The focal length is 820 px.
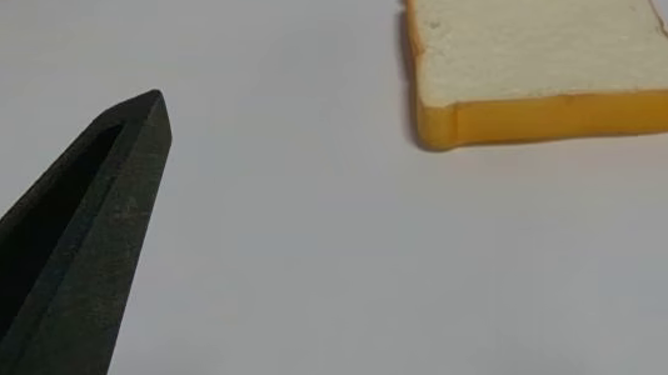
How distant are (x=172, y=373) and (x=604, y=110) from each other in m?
0.174

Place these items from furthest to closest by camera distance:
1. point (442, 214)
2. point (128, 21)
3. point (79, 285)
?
point (128, 21) → point (442, 214) → point (79, 285)

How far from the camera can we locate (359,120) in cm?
32.1

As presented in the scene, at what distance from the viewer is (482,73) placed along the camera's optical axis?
29.8 cm

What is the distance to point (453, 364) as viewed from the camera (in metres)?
0.229

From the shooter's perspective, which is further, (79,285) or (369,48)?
(369,48)

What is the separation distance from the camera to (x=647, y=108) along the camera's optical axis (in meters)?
0.290

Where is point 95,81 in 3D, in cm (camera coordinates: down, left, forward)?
(-4.5, 10.0, 35.4)

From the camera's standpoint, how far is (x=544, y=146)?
299 millimetres

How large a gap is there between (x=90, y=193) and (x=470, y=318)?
159mm

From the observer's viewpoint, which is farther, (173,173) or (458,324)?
(173,173)

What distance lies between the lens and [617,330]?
23.4 cm

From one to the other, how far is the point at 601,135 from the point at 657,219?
45mm

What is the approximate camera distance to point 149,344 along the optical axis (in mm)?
243

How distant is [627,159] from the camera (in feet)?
0.956

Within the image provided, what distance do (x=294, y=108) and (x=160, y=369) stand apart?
5.11 inches

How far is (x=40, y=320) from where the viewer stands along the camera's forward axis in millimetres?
87

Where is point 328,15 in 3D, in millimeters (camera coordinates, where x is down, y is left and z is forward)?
(-82, 2, 388)

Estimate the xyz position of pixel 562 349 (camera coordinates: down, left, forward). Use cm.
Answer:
(4.6, -6.5, 23.0)

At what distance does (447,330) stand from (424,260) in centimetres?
2.9

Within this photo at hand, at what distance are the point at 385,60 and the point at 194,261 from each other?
0.136 metres

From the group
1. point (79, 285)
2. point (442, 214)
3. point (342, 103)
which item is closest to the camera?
point (79, 285)

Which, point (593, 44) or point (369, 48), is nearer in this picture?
point (593, 44)
